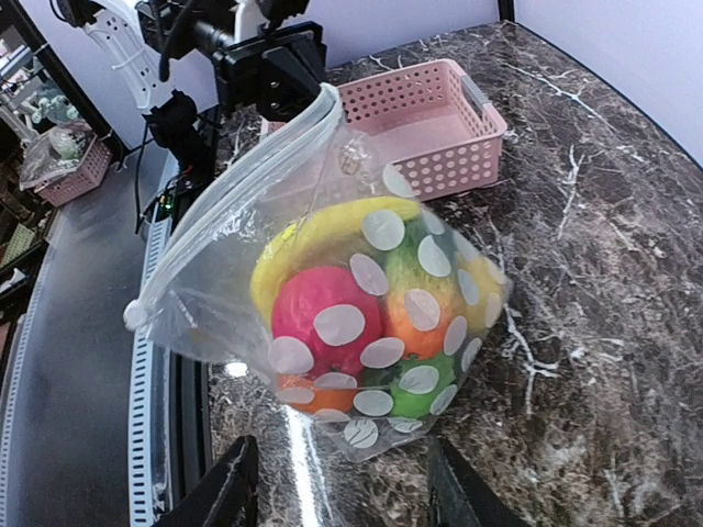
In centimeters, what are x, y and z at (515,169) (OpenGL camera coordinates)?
(22.4, 12.2, -43.9)

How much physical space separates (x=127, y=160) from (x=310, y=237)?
0.831 meters

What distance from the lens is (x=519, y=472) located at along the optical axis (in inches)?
10.22

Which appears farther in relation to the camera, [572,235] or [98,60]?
[98,60]

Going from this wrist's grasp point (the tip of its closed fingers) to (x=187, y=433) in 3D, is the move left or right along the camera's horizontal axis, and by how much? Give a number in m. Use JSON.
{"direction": "left", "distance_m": 0.172}

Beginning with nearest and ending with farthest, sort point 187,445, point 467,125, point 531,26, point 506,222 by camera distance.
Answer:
point 187,445 < point 506,222 < point 467,125 < point 531,26

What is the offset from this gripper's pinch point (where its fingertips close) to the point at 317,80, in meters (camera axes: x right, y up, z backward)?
(-0.018, 0.188, -0.163)

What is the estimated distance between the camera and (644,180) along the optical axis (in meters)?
0.367

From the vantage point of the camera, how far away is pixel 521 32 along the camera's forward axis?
0.642 meters

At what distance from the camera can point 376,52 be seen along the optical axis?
746 millimetres

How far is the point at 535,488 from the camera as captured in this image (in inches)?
9.72

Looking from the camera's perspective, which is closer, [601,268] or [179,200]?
[601,268]

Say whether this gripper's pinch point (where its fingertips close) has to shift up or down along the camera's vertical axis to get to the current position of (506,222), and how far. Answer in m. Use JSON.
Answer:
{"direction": "up", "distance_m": 0.100}

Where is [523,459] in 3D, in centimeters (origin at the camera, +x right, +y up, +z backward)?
(15.4, -16.5, -26.4)

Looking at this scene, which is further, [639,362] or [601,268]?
[601,268]

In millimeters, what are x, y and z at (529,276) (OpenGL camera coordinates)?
(195, -12, -356)

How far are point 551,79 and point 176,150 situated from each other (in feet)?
2.231

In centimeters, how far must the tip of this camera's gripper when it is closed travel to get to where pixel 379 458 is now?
24.5

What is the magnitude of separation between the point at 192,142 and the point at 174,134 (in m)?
0.049

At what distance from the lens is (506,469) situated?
26.5cm

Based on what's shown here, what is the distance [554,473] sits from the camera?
0.815 feet

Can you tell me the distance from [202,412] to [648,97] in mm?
779

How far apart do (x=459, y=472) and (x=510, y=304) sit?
12.17 inches

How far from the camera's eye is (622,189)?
37.2 centimetres

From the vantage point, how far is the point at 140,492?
1.100 ft

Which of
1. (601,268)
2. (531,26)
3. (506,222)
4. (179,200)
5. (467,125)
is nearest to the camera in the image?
(601,268)

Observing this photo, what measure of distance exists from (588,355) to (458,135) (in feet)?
1.127
